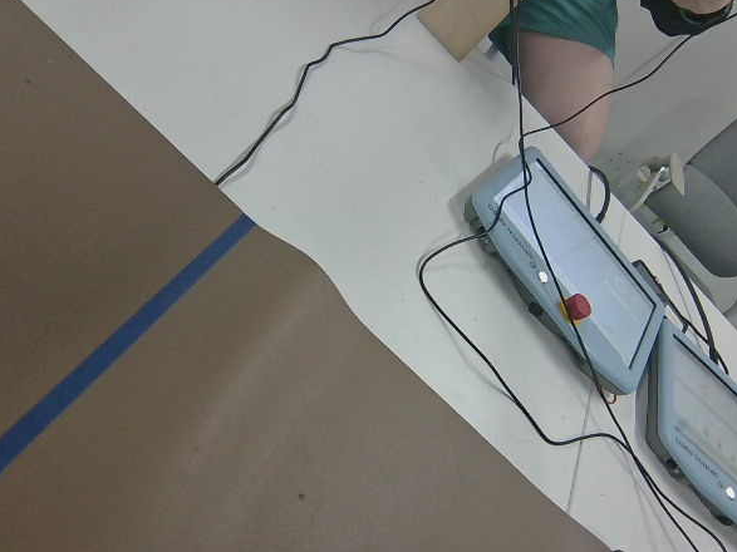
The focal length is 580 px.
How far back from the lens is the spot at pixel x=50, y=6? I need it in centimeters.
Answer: About 49.0 cm from the camera.
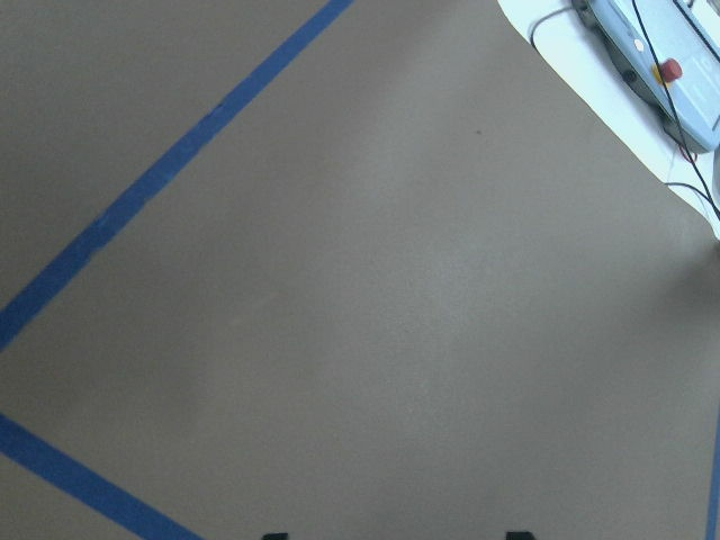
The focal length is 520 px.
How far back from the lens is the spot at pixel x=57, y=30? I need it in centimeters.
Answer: About 23.1 cm from the camera.
